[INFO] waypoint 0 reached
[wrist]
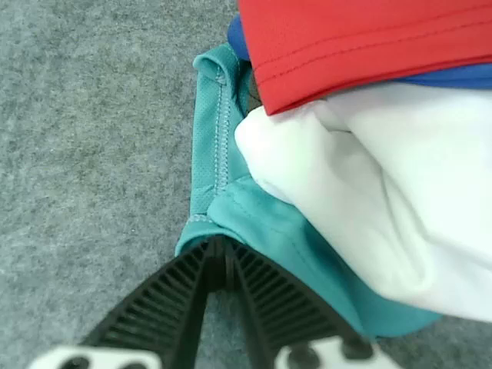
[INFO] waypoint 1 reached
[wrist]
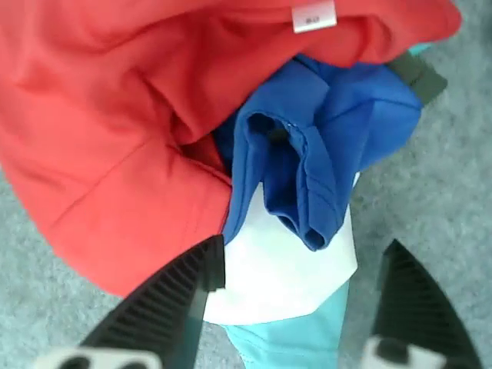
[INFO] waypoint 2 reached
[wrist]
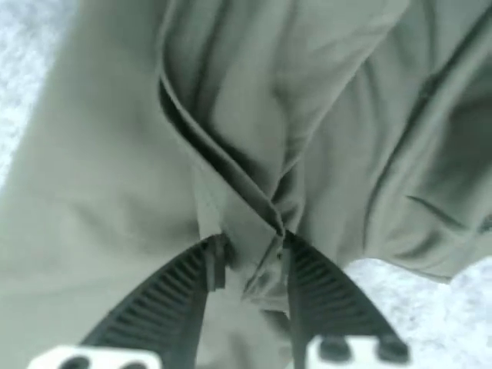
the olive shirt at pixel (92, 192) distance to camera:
150 mm.
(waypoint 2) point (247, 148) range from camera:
133 mm.
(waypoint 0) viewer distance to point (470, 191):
91 mm.
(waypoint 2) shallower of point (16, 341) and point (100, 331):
Point (100, 331).
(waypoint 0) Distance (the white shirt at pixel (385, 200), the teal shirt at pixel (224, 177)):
71 mm.
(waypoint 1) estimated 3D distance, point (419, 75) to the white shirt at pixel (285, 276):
139 mm.
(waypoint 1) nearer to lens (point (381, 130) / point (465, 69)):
Point (381, 130).
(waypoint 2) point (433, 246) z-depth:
147 mm.
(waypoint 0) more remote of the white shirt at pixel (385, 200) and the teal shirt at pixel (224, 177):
The teal shirt.
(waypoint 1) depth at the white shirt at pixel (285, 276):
195 mm.
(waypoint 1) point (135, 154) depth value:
170 mm.
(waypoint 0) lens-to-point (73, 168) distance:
161 mm.
